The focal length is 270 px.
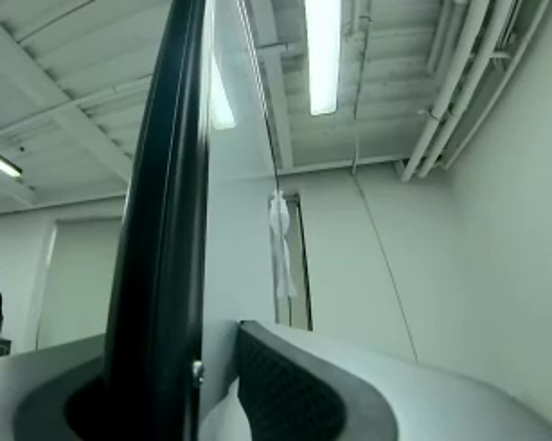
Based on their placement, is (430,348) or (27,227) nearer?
(430,348)

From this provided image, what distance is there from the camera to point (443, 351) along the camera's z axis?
193.1cm

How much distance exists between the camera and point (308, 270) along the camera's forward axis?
7.554ft

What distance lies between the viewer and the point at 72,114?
5.081 ft

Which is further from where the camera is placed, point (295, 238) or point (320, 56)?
point (295, 238)

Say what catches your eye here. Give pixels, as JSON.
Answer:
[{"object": "tall black-framed whiteboard", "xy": [171, 155]}]

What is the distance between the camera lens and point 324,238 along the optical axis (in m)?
2.382

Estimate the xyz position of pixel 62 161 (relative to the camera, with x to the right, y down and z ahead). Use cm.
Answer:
(-214.5, -58.0, 214.7)

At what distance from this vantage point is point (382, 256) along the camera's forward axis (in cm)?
226.4

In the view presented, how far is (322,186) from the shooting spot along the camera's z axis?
2.558m

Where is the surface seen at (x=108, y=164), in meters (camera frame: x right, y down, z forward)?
(-1.460, -0.482, 2.045)

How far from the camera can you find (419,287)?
6.992 ft

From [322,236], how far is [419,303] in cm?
94.8

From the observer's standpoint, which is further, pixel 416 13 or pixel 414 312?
pixel 414 312

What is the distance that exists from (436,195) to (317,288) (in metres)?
1.353

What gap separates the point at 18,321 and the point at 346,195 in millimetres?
3897

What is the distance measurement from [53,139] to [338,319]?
2913mm

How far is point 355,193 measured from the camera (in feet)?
8.181
